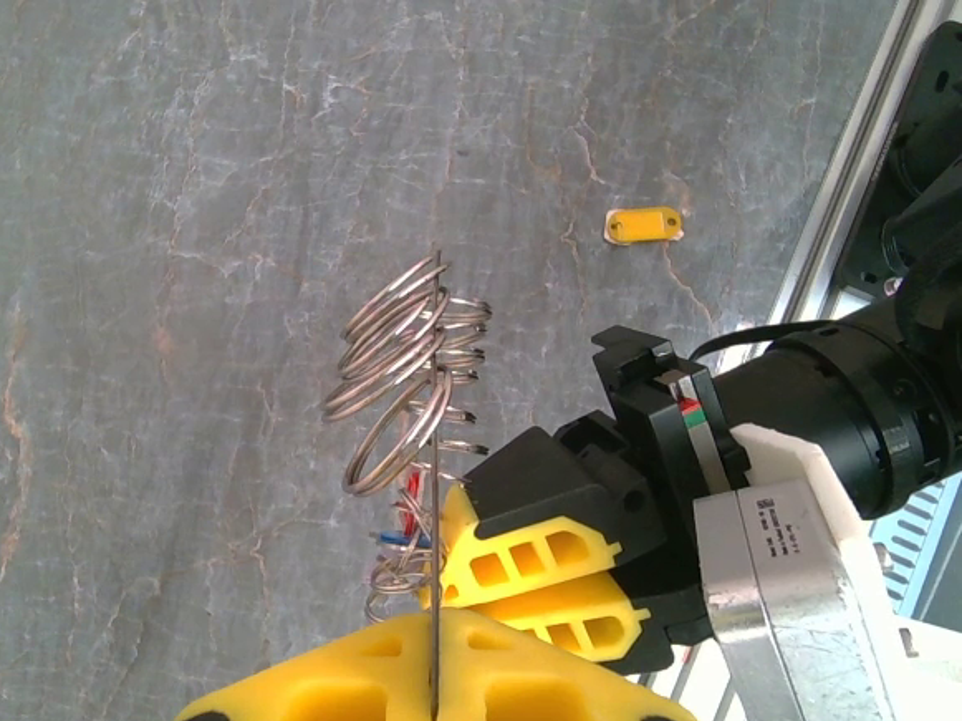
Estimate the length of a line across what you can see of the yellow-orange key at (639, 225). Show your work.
Real size ≈ 5.2 cm
Edges: (604, 227), (682, 223)
Size in the image = √((682 − 604)² + (227 − 223)²) = 78 px
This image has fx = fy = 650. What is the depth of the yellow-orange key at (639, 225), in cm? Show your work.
Depth = focal length × real size / size in the image = 650 × 5.2 / 78 = 43.3 cm
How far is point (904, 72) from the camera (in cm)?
44.5
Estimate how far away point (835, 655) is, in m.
0.112
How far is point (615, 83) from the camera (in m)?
0.448
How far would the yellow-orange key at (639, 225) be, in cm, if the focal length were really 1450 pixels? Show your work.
Depth = focal length × real size / size in the image = 1450 × 5.2 / 78 = 96.7 cm
